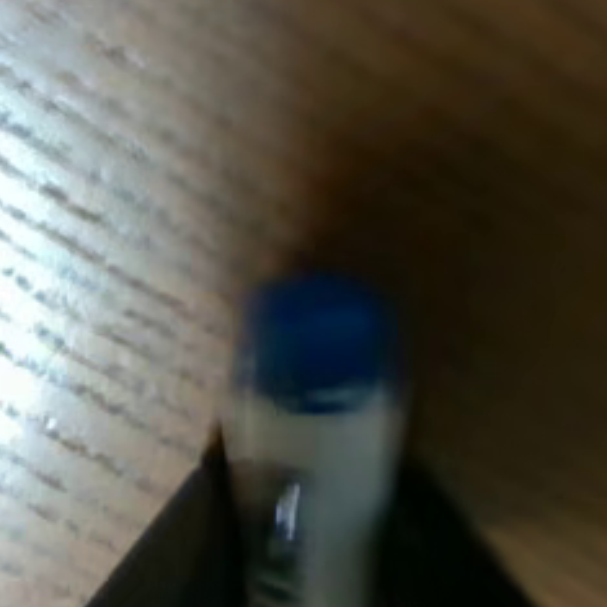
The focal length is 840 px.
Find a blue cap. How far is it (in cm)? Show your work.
Location: (318, 360)
Opposite edges: (246, 343), (393, 343)
Size in the image = 393 - 246 = 147 px
Physical size ≈ 1.4 cm
Distance = focal length * physical size / size in the image = 840 * 1.4 / 147 = 8.0 cm
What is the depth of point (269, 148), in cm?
8.4
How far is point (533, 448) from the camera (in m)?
0.096
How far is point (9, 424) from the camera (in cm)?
9.4
